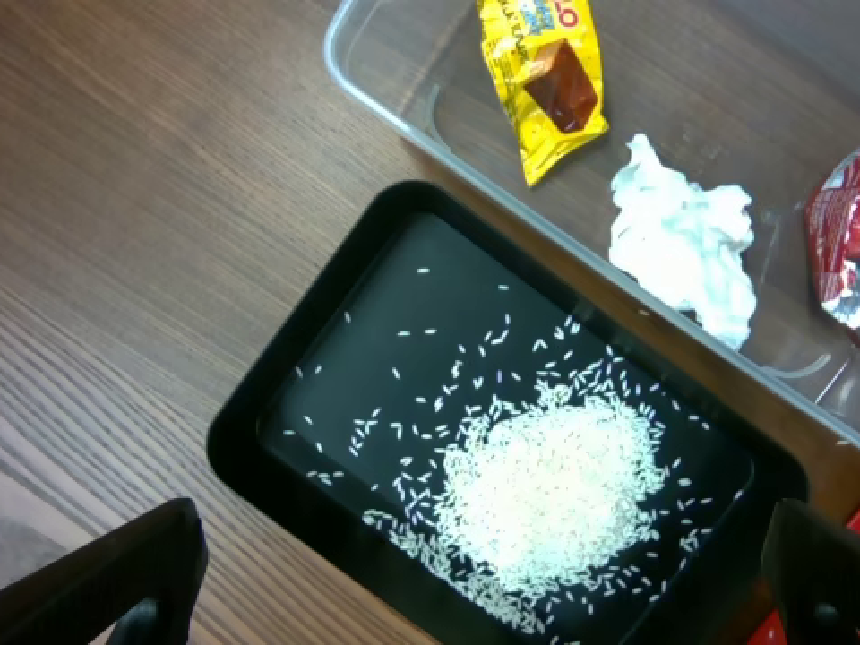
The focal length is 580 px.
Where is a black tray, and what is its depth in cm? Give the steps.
Location: (423, 271)
Edges: (399, 610), (613, 325)
Size in pixels = sqrt((613 - 399)^2 + (610 - 325)^2) = 356 px
Physical size: about 20.2 cm
Depth = focal length * physical size / size in pixels = 580 * 20.2 / 356 = 32.9 cm
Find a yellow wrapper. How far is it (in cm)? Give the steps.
Location: (527, 25)
Edges: (498, 94), (601, 69)
Size in pixels = sqrt((601 - 498)^2 + (94 - 69)^2) = 106 px
Physical size: about 5.3 cm
Depth = focal length * physical size / size in pixels = 580 * 5.3 / 106 = 29.0 cm
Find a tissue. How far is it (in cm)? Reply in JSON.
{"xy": [681, 226], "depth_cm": 29.5}
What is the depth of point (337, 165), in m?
0.33
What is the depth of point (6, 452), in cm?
34.0
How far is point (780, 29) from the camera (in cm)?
32.4
